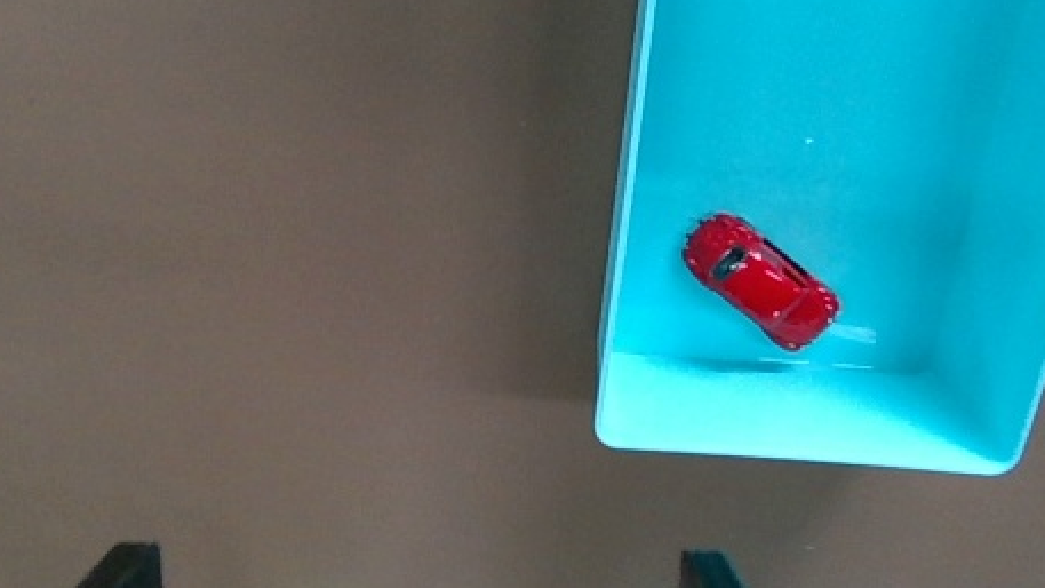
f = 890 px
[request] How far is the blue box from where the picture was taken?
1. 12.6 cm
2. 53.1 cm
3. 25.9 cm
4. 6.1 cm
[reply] 2
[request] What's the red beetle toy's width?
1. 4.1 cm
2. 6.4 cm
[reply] 1
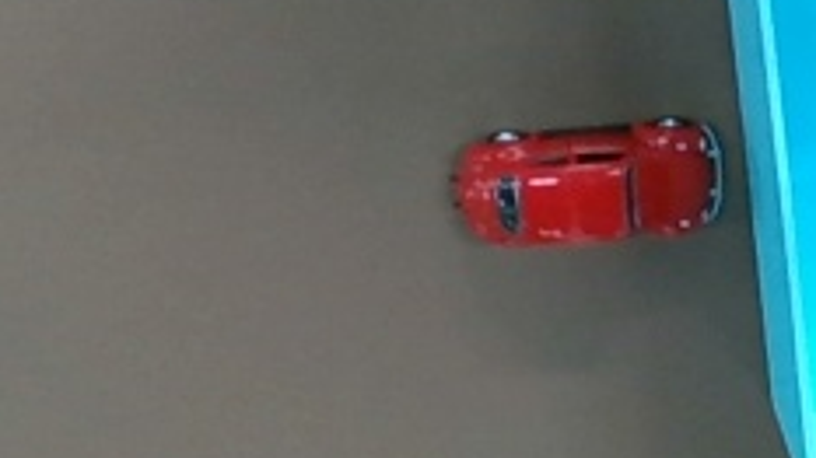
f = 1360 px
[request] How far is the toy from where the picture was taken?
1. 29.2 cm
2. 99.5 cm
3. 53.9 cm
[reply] 3
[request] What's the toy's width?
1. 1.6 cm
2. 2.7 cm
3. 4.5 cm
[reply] 3
